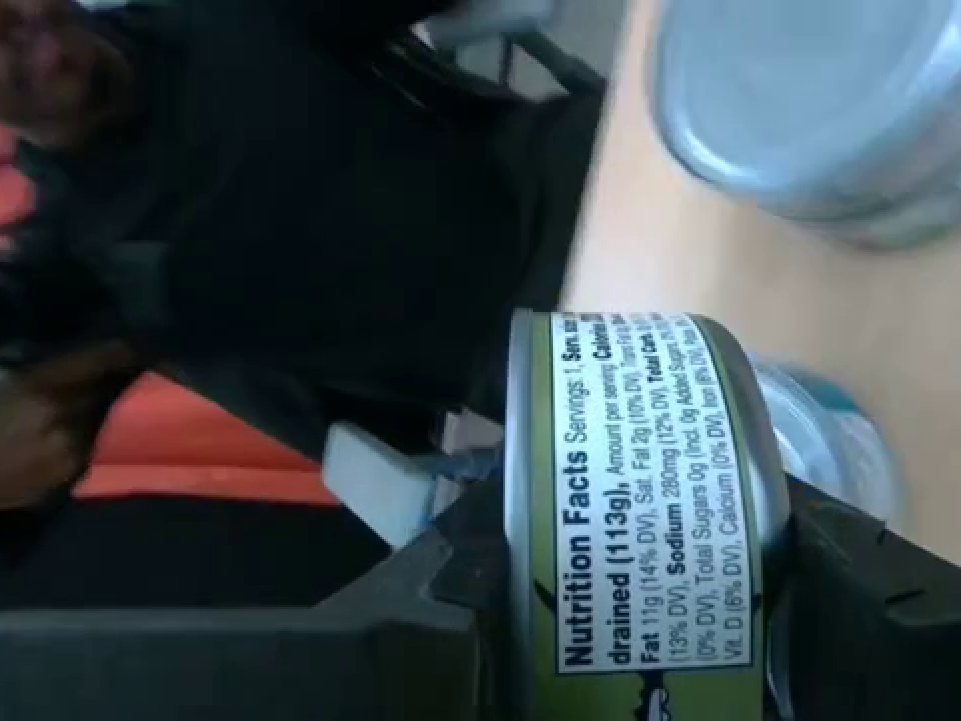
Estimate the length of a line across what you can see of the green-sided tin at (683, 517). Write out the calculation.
Actual size: about 3.5 cm
Edge pixels: (505, 517), (787, 517)
Size in the image = 787 - 505 = 282 px
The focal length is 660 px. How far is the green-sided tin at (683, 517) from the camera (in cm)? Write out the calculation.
Depth = focal length * actual size / size in the image = 660 * 3.5 / 282 = 8.2 cm
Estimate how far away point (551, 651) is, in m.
0.074
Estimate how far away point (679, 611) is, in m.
0.076
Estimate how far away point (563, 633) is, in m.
0.074
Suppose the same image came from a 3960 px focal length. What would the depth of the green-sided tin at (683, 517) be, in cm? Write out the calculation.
Depth = focal length * actual size / size in the image = 3960 * 3.5 / 282 = 49.1 cm
